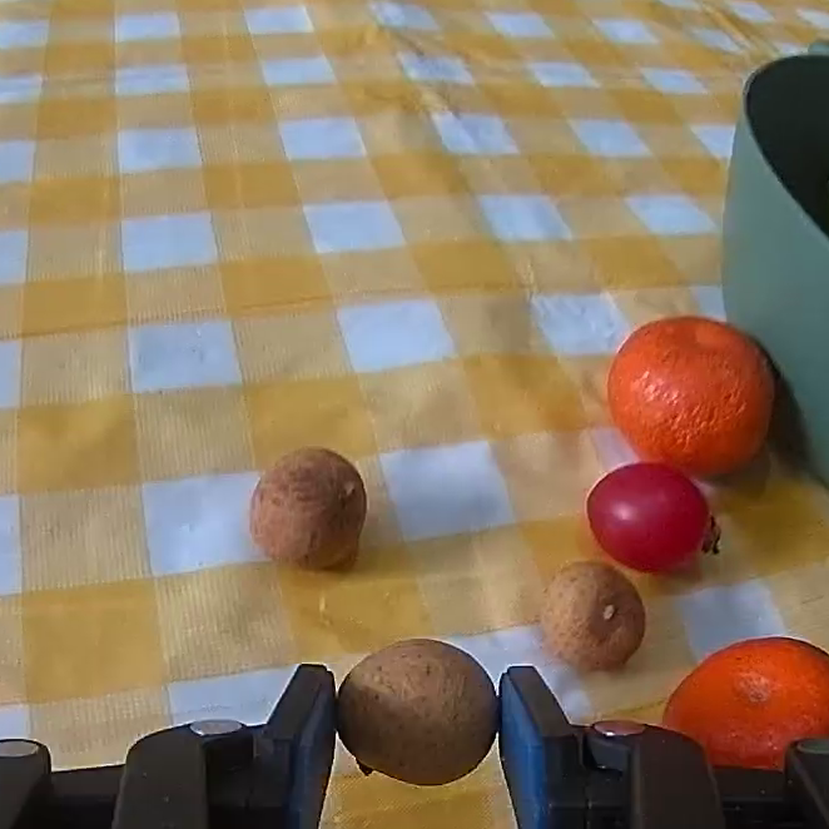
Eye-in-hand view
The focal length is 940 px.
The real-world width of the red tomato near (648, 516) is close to 0.03 meters.
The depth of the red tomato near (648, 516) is 0.22 meters.
